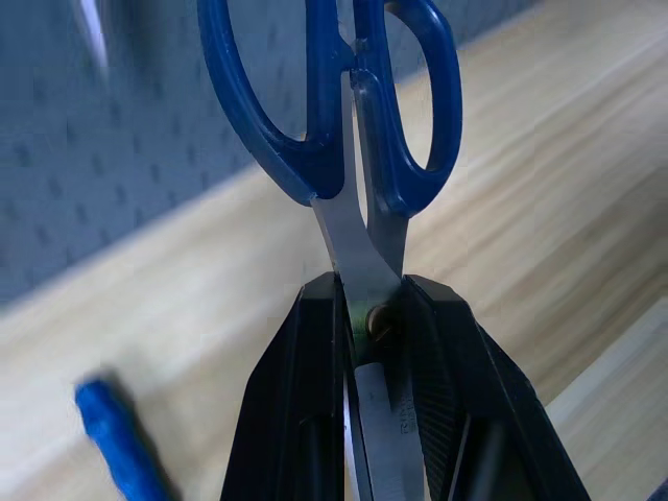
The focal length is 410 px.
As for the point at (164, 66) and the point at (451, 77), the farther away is the point at (164, 66).
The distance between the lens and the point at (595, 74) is 33.7cm.
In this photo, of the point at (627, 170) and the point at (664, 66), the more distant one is the point at (664, 66).
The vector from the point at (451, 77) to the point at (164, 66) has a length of 16.4cm.
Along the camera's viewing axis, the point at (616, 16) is 37.5cm out.
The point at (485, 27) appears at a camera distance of 36.1cm.
